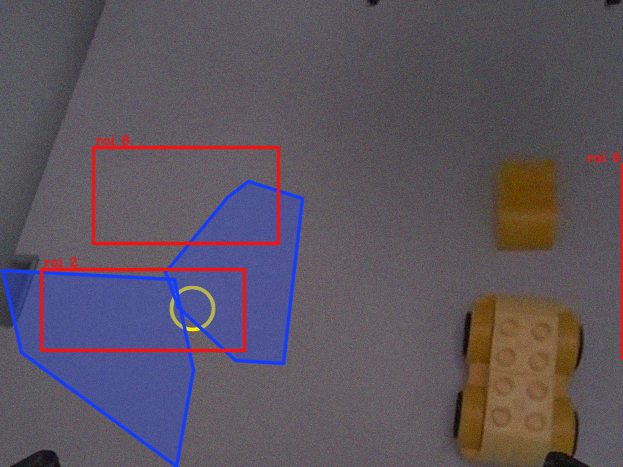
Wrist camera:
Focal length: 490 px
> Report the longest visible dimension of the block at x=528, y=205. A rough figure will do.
57 mm.
